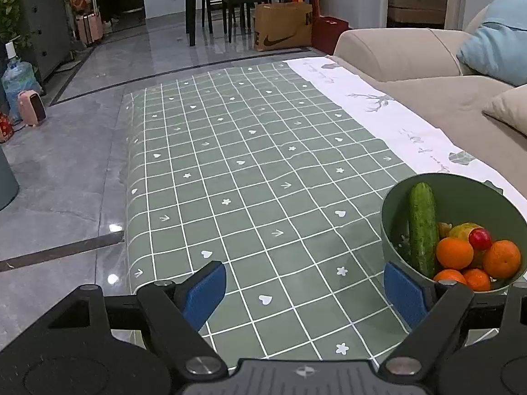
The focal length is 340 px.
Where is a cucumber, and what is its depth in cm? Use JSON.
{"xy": [422, 230], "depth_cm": 38.4}
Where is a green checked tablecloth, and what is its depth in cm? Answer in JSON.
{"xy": [248, 178], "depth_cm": 55.9}
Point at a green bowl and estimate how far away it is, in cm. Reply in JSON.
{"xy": [476, 196], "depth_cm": 42.3}
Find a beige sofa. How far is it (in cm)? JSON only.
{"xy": [440, 96], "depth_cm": 84.3}
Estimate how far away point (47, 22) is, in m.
2.159
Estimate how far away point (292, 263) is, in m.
0.419
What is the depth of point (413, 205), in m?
0.408
